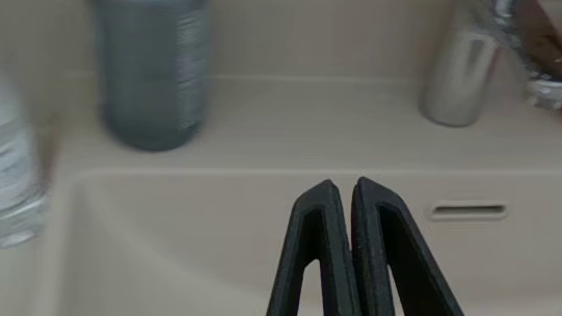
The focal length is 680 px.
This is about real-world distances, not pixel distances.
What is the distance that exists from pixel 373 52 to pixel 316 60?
4.5 cm

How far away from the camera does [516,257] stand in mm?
530

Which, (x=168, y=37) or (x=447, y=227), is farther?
(x=447, y=227)

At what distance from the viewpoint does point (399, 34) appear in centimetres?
53.8

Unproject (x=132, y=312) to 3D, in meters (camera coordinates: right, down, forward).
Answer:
(-0.100, 0.104, 0.445)

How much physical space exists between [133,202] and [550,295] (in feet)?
1.126

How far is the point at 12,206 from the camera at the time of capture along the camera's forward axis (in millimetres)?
440

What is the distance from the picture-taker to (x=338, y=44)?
1.759ft

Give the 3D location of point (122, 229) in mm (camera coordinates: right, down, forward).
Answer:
(-110, 50, 465)

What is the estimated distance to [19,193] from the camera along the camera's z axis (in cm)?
43.9

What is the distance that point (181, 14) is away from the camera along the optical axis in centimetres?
41.5

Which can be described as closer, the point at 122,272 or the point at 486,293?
the point at 122,272

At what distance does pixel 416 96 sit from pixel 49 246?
1.008ft

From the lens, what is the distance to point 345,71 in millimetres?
551

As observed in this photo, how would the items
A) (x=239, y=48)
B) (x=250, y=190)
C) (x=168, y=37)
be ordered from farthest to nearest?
(x=239, y=48), (x=250, y=190), (x=168, y=37)

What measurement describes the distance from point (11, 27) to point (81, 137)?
97mm

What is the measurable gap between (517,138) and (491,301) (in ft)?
0.436

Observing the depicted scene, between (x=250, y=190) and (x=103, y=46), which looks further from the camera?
(x=250, y=190)

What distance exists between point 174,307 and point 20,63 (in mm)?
213

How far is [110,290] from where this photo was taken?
436 mm

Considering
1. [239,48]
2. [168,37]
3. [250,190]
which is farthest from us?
[239,48]

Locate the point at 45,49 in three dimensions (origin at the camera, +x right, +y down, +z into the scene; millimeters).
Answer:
(-173, -78, 507)

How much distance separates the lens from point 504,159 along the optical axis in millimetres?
507
